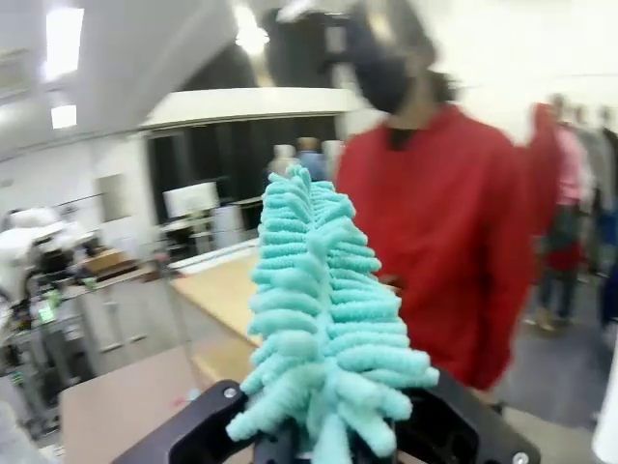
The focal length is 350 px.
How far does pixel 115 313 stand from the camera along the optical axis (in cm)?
210.1

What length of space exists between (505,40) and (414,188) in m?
4.424

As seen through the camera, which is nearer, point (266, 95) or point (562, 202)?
point (562, 202)

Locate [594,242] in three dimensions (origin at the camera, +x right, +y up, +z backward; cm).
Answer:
(271.1, -0.8, -250.5)

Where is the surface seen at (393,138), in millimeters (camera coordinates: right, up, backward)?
(172, 209, -675)

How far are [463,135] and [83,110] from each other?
14.072 ft

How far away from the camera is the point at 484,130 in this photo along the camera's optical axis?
0.567 m

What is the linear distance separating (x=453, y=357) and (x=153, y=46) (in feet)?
10.300

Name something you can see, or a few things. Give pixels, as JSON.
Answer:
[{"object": "duster", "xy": [323, 320]}]

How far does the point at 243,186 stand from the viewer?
231.33 inches

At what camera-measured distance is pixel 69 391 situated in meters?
0.824

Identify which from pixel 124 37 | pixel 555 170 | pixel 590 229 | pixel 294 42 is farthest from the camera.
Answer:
pixel 294 42

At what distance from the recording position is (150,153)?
5.174 m

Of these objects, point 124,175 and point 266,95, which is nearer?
point 124,175

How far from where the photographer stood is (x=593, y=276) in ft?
8.452

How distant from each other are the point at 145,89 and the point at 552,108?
3.966 meters

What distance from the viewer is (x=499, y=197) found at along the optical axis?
1.806 feet

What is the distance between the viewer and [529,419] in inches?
53.89
